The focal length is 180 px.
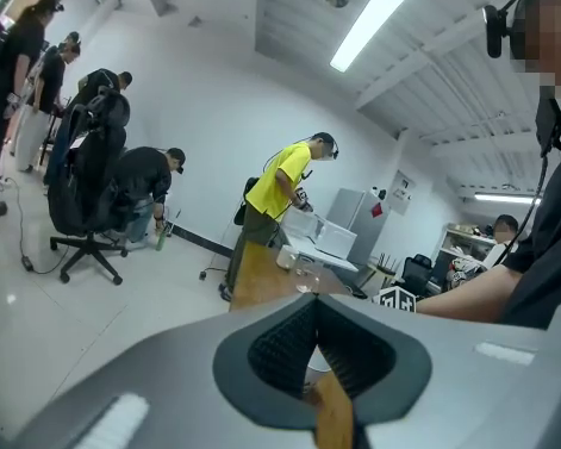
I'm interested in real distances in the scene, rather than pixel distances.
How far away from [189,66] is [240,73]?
72.9 cm

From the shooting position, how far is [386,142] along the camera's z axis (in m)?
2.287

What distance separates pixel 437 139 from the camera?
1923 mm

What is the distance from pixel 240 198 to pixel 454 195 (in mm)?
4047

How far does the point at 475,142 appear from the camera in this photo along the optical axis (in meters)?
1.368

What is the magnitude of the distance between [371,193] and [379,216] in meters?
0.317

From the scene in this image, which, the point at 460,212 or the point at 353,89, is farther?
the point at 460,212

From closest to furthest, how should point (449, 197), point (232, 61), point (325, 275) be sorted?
point (325, 275) → point (232, 61) → point (449, 197)

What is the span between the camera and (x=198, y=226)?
2311 mm

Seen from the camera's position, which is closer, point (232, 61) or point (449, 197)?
point (232, 61)

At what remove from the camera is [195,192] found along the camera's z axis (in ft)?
7.261

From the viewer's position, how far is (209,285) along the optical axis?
172.5cm

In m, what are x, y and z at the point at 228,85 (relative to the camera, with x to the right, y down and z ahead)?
(-0.758, -1.784, 1.949)

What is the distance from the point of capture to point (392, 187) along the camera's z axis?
88.75 inches

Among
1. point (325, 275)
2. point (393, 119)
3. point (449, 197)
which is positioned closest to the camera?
point (325, 275)

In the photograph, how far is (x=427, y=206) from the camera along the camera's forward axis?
2495mm

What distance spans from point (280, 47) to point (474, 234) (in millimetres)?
4461

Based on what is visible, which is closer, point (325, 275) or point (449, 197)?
point (325, 275)

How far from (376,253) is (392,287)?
2.420 meters

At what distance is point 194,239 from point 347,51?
2.717 metres

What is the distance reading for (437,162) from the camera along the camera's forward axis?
2.293 meters

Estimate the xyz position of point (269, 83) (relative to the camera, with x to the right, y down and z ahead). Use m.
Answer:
(-0.210, -1.849, 1.986)

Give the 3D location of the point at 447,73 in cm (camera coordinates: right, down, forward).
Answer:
(159.2, -148.1, 91.6)
